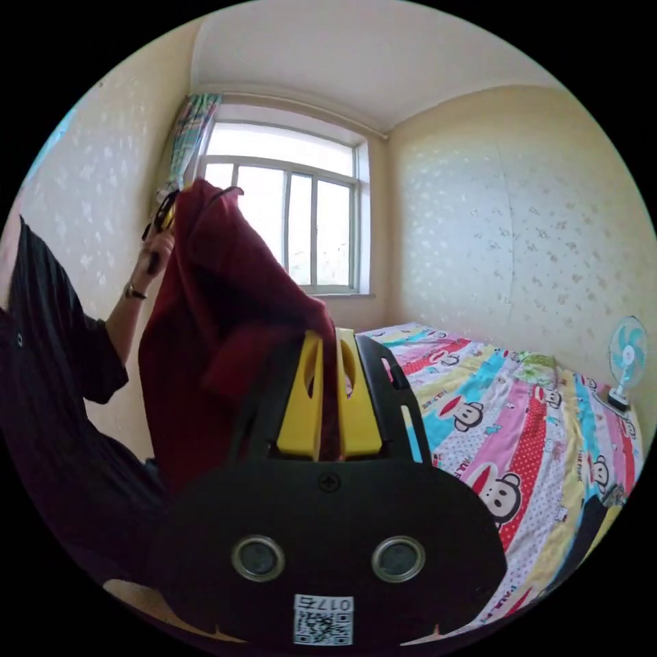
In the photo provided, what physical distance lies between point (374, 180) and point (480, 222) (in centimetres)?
112.2

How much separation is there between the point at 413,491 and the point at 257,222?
5.851 ft

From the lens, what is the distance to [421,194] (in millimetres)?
1304

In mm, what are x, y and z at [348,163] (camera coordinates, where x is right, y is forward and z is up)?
(202, 1590, 1886)

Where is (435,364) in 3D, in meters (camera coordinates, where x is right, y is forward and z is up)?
(0.524, 0.861, -0.138)

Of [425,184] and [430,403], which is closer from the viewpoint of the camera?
[430,403]

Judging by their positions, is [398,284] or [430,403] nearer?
[430,403]

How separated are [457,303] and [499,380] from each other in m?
0.79

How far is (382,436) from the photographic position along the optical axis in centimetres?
6.2

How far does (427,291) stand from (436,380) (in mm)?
1040

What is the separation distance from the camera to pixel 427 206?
1299 millimetres

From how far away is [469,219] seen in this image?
3.386ft

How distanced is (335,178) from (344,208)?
33.7cm

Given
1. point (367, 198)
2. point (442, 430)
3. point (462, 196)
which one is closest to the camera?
point (442, 430)

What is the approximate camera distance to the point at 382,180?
1.55 meters

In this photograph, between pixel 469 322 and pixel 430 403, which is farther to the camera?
pixel 469 322

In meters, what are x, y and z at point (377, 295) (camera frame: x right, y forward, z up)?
(0.476, 1.848, 0.400)

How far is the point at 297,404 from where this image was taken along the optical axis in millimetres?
73

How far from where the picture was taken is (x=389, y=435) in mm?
62

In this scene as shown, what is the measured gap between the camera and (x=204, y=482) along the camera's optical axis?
0.04 m

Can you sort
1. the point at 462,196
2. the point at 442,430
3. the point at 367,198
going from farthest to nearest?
1. the point at 367,198
2. the point at 462,196
3. the point at 442,430

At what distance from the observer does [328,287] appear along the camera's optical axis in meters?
1.84

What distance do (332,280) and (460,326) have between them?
1.24m
